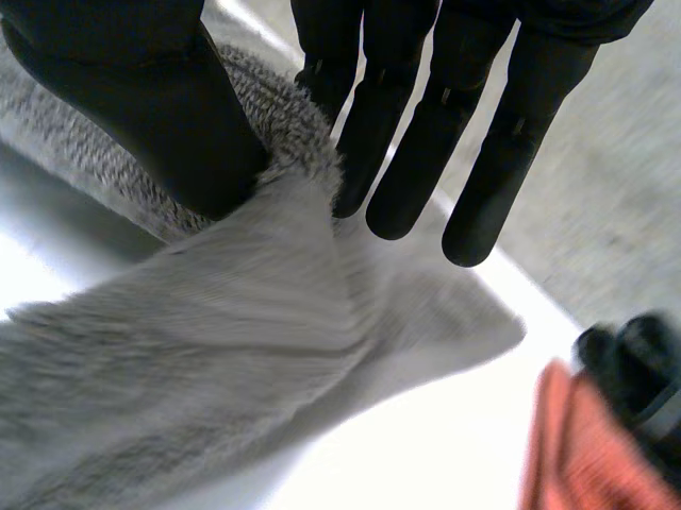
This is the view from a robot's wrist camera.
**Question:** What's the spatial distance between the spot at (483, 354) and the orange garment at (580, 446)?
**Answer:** About 8.2 cm.

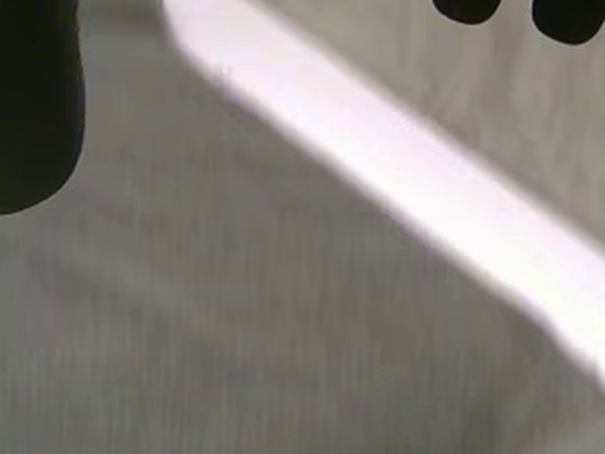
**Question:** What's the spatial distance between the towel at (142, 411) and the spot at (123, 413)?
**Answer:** About 0.8 cm.

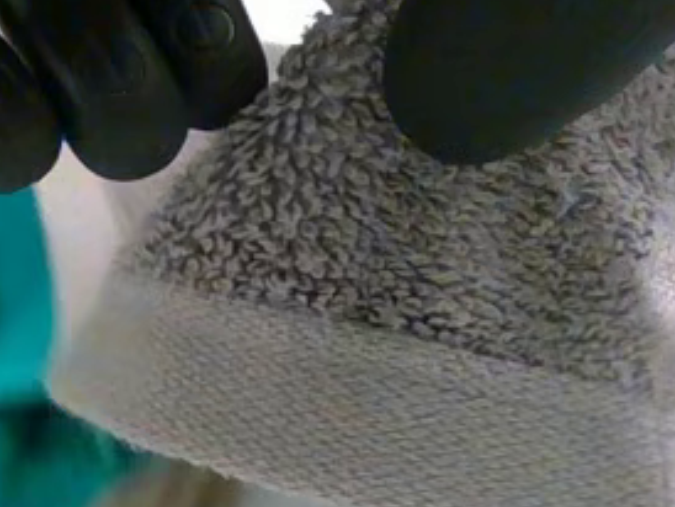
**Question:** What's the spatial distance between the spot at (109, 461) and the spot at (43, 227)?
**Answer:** About 7.2 cm.

